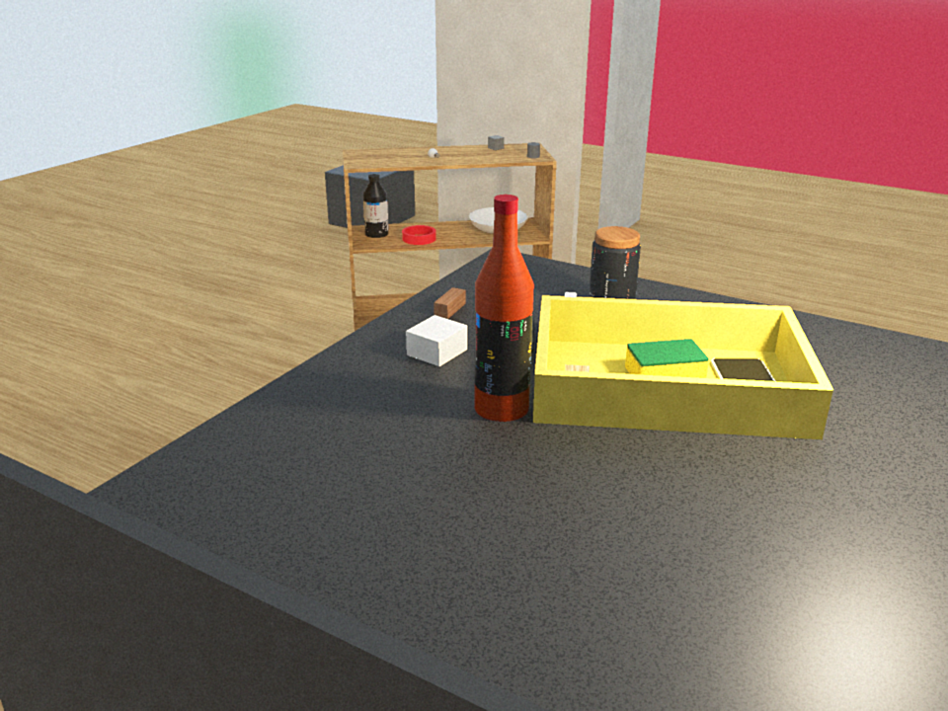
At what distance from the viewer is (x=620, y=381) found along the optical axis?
1144 millimetres

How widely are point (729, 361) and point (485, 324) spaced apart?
1.375 feet

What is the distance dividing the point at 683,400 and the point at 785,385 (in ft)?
0.424

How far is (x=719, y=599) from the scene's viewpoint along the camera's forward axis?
88.6 cm

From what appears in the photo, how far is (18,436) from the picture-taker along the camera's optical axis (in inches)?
107.07

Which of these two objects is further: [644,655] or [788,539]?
[788,539]

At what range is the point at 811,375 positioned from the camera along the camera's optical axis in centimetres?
117.0

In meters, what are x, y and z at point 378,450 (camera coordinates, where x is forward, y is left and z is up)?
(1.125, 0.122, -0.122)

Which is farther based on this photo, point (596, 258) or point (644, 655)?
point (596, 258)

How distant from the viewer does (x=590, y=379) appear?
3.764ft

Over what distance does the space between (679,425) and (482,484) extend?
11.42 inches

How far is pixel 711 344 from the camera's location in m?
1.374

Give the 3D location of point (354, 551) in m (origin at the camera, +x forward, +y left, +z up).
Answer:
(0.950, 0.130, -0.213)

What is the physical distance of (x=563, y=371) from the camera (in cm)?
115.8

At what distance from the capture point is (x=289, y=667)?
65.7cm

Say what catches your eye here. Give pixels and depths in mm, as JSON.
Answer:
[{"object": "sponge", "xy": [667, 358], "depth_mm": 1260}, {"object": "bottle", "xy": [504, 322], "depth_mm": 1120}]

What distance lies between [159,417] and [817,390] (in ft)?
7.372
